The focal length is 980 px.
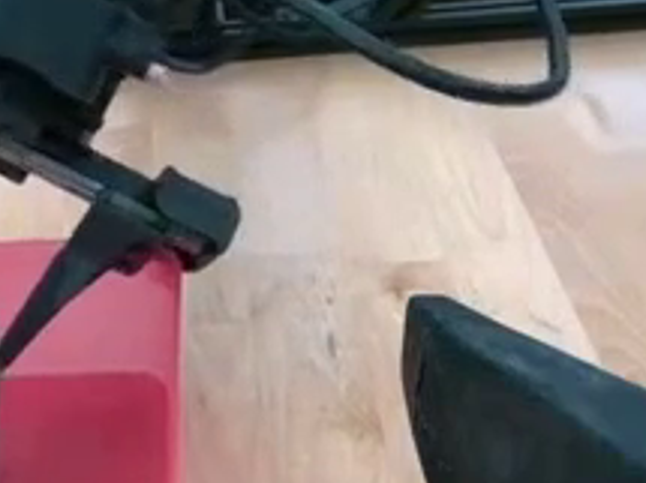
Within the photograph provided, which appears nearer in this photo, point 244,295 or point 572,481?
point 572,481

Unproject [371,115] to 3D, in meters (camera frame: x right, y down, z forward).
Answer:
(0.025, -0.073, 0.579)

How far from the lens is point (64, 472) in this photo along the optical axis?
1.249 feet

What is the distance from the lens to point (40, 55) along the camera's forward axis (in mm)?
295

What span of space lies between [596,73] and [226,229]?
33.8cm

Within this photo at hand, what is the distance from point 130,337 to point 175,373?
0.03 meters

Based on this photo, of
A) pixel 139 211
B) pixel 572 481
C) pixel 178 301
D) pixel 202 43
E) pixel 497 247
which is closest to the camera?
pixel 572 481

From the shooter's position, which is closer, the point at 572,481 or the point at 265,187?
the point at 572,481

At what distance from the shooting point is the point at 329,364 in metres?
0.43

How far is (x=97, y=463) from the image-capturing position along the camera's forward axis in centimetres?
38.4

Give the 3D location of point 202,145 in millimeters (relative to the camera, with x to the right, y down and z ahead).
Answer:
(-69, -55, 556)

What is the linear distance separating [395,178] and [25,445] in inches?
9.56

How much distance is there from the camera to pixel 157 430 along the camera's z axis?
15.73 inches

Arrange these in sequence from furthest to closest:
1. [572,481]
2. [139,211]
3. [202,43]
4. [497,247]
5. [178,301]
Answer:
1. [202,43]
2. [497,247]
3. [178,301]
4. [139,211]
5. [572,481]

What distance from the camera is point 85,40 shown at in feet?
0.97

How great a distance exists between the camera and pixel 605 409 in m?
0.08

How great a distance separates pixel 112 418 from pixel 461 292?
16.9 centimetres

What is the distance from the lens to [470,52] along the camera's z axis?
0.63 m

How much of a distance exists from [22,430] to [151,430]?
54 mm

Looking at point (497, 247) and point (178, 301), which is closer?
point (178, 301)

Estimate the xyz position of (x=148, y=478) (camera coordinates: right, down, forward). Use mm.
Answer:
(-69, 92, 381)

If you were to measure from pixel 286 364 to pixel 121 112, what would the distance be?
225mm

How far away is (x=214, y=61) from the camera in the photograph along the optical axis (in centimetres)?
61.6
